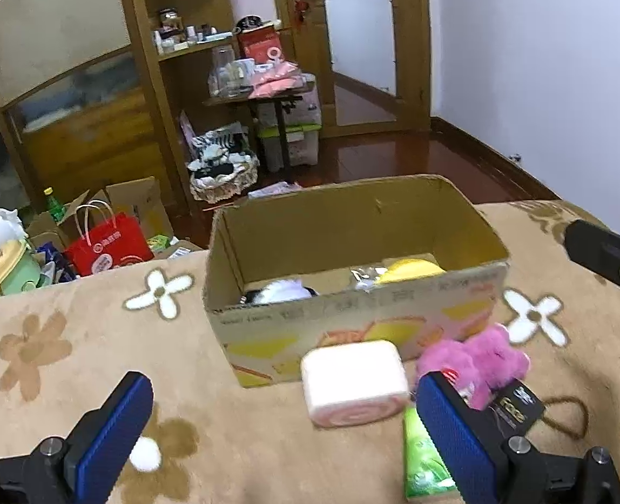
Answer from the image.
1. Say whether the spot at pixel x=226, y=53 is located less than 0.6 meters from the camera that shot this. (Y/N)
N
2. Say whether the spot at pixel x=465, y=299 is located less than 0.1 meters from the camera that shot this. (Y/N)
N
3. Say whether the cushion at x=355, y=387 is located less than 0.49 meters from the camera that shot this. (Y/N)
Y
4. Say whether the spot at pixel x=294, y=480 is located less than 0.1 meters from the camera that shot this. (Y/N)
N
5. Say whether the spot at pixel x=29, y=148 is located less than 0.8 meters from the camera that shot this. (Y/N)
N
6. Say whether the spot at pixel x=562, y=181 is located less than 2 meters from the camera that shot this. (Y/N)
Y
